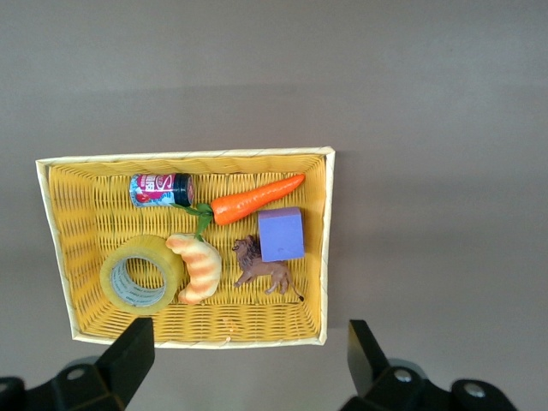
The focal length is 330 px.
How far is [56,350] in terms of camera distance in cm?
57.9

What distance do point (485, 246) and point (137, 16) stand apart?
621 mm

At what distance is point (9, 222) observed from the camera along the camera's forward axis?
1.711 feet

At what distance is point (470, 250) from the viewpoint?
0.529m

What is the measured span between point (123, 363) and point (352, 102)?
0.444 meters

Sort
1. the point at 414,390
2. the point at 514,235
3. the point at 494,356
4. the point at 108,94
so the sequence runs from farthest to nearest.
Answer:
the point at 494,356 → the point at 514,235 → the point at 108,94 → the point at 414,390

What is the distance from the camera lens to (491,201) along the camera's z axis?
0.510 m

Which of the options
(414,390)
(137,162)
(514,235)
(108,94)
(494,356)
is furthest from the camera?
(494,356)

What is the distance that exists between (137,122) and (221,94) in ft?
0.429

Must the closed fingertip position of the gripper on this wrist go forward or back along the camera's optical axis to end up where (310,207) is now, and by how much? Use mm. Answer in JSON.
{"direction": "forward", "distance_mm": 324}

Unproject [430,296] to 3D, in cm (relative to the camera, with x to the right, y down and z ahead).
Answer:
(25.6, 15.0, 54.8)

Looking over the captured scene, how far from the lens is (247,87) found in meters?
0.472

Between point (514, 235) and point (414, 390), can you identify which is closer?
point (414, 390)

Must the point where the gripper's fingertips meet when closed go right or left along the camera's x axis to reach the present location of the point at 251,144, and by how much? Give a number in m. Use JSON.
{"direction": "left", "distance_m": 0.026}

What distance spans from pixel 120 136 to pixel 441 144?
47.7 centimetres

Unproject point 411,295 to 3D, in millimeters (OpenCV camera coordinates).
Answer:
(225, 148, 548)

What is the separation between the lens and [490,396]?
93 millimetres

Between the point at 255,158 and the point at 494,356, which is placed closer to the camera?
the point at 255,158

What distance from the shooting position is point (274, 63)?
1.522ft

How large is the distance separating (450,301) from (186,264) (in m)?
0.443

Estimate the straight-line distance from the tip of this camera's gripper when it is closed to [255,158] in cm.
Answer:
30.1

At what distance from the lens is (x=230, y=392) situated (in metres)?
0.598

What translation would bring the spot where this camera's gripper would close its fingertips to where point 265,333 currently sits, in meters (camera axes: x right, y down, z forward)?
(-0.005, 0.135, 0.345)

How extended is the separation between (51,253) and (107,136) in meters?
0.218

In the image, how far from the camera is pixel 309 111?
48.0 centimetres

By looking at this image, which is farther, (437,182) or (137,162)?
(437,182)

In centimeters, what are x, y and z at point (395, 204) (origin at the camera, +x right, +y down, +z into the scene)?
(18.4, -0.4, 51.2)
